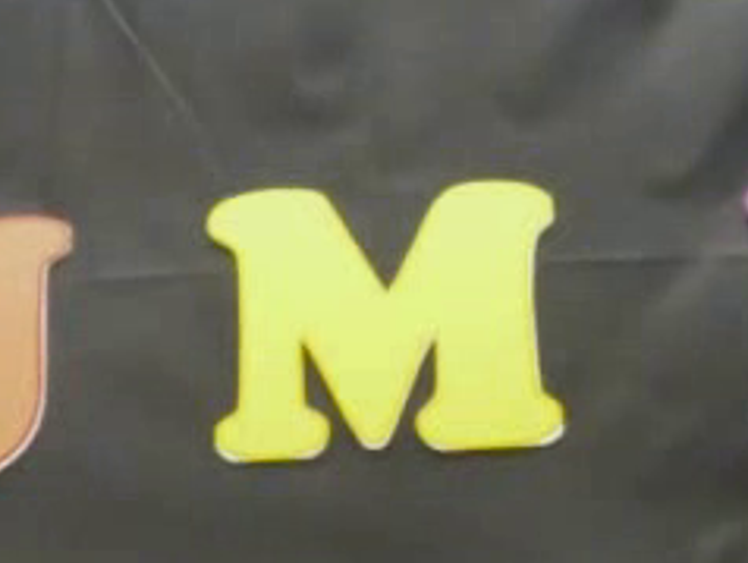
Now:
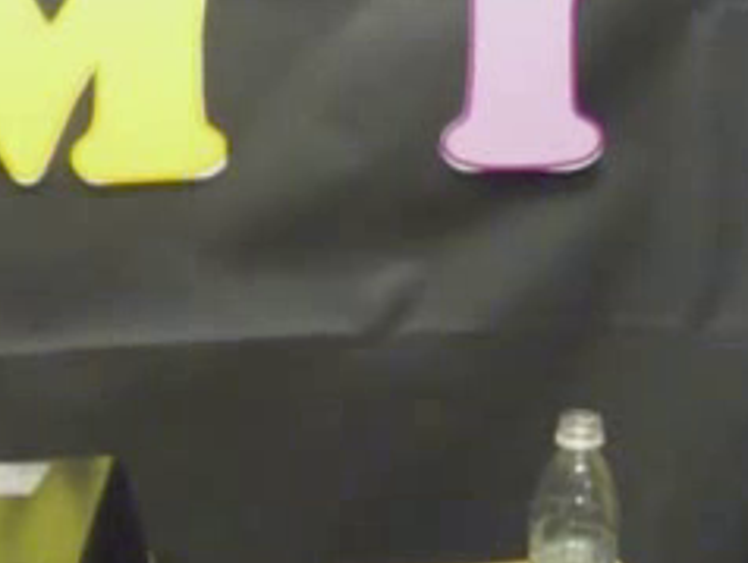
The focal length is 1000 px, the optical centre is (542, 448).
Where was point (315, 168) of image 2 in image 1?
[646, 431]
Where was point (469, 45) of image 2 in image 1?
out of view
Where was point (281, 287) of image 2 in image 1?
[620, 546]
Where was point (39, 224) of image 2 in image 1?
[386, 485]
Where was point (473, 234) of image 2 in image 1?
out of view
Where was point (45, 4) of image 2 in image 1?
[380, 270]
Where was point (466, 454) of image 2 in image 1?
out of view
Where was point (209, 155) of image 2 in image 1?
[547, 423]
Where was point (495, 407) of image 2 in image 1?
out of view
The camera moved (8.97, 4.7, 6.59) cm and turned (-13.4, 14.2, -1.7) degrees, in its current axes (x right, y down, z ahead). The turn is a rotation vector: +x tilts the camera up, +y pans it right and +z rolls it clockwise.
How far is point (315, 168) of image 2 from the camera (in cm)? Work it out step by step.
Match in image 1: (646, 431)
Lens distortion: too large to triangulate
Depth by eye ≈ 90.4 cm
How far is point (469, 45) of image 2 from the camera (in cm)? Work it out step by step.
Match in image 1: out of view, so can't triangulate
Depth by eye ≈ 90.6 cm
